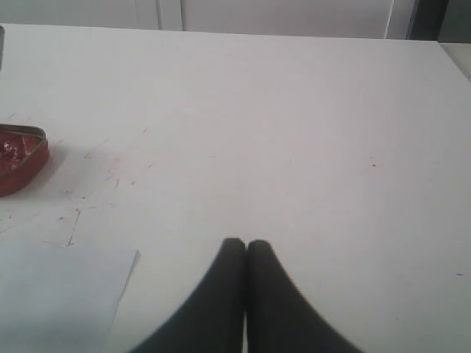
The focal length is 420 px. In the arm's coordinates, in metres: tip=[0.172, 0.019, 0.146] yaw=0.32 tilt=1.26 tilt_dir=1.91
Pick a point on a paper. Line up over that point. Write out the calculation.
Paper: pixel (53, 311)
Spot straight below the gripper: below the image
Gap right in the image ~ -0.136 m
Gap up in the image ~ 0.087 m
Image right, in the arm's axes = (cos(yaw), sin(yaw)) = (cos(0.32), sin(0.32)) = (0.949, 0.315)
Image up, in the arm's axes = (-sin(yaw), cos(yaw)) = (-0.315, 0.949)
Move = gap right * image right + gap up * image up = -0.136 * (0.949, 0.315) + 0.087 * (-0.315, 0.949) = (-0.156, 0.040) m
Target = tip + move = (0.172, 0.019) + (-0.156, 0.040) = (0.016, 0.059) m
Distance to move = sqrt((-0.156)**2 + 0.040**2) = 0.161 m
Lined up before moving (within 0.02 m)? 0.161 >= 0.02, so no
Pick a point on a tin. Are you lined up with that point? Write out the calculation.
Tin: pixel (7, 154)
Spot straight below the gripper: below the image
Gap right in the image ~ -0.230 m
Gap up in the image ~ 0.241 m
Image right, in the arm's axes = (cos(yaw), sin(yaw)) = (cos(0.32), sin(0.32)) = (0.949, 0.315)
Image up, in the arm's axes = (-sin(yaw), cos(yaw)) = (-0.315, 0.949)
Move = gap right * image right + gap up * image up = -0.230 * (0.949, 0.315) + 0.241 * (-0.315, 0.949) = (-0.294, 0.156) m
Target = tip + move = (0.172, 0.019) + (-0.294, 0.156) = (-0.122, 0.175) m
Distance to move = sqrt((-0.294)**2 + 0.156**2) = 0.333 m
Lined up (within 0.02 m)? 0.333 >= 0.02, so no
